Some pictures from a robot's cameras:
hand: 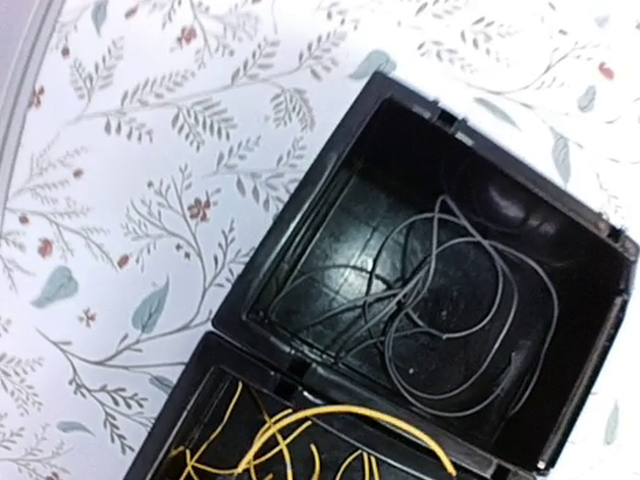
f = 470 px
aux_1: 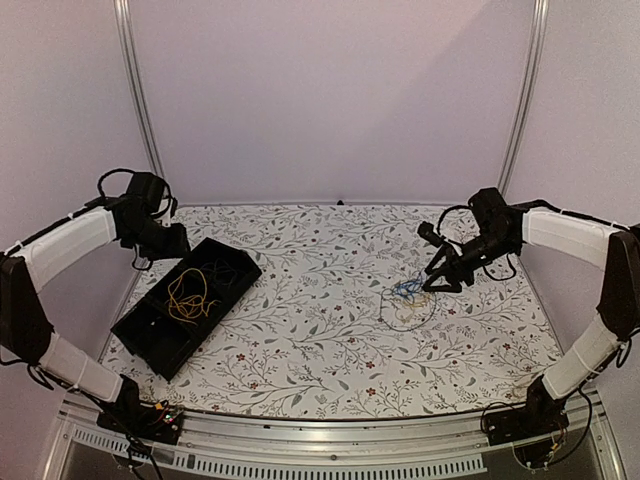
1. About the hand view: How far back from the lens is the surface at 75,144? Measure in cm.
25.1
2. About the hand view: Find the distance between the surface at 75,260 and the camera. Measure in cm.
24.0
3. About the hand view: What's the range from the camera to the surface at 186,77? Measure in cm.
26.1
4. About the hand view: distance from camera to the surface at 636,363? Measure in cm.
24.2
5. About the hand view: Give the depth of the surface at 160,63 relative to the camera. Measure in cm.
26.2
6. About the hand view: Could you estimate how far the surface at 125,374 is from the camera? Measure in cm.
23.0
